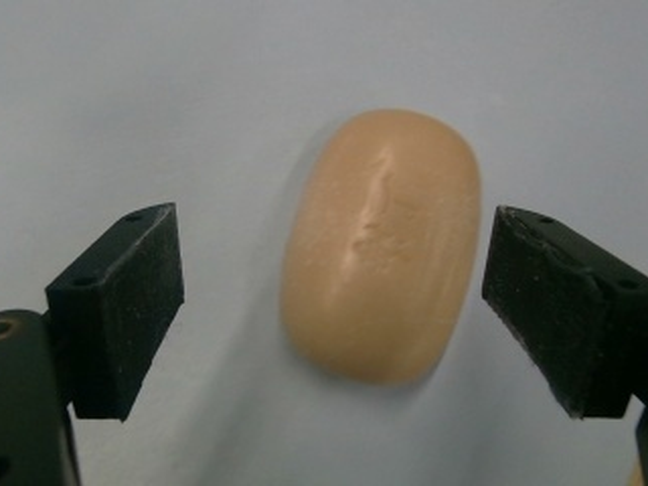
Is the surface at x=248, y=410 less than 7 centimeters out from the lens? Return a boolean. false
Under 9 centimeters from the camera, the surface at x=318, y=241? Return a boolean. false
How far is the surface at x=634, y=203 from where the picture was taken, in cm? Roughly 16.9 centimeters.
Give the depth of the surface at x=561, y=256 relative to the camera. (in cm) Estimated at 8.4 centimeters.
